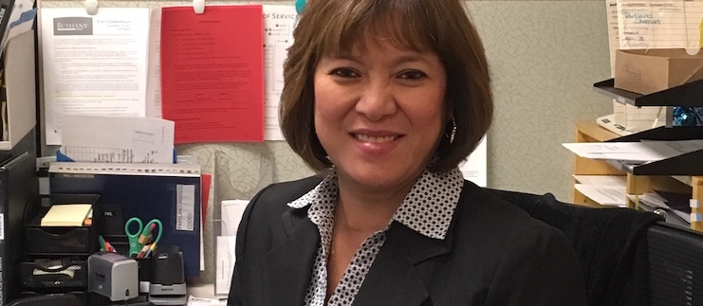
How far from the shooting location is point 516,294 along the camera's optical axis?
978mm

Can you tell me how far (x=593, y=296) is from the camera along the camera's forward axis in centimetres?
108

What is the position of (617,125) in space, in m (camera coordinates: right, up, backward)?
(0.55, 0.06, -1.67)

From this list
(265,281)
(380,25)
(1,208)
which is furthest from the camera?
(1,208)

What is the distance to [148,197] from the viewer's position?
175cm

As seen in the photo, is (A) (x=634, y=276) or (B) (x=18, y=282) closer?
(A) (x=634, y=276)

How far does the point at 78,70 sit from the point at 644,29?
3.89 ft

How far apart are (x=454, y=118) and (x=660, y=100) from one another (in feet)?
1.30

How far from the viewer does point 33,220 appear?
5.38 feet

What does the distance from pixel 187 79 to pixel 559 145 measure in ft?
2.82

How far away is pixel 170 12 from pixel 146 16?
5 cm

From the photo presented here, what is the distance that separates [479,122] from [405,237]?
0.18m

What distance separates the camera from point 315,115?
1139 millimetres

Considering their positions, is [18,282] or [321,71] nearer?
[321,71]

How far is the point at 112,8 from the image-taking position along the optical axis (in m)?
1.76

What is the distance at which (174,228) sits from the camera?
176cm

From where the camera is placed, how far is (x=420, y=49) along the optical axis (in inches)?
40.1

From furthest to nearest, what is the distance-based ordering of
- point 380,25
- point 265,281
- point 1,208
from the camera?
point 1,208 > point 265,281 > point 380,25

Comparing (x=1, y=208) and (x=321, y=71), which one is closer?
(x=321, y=71)

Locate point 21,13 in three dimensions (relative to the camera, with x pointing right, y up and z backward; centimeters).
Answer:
(-66, 28, -159)

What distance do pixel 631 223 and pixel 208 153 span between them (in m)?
1.03

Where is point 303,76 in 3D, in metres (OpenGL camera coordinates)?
(-0.07, 0.11, -1.13)

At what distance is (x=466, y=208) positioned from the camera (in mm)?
1093
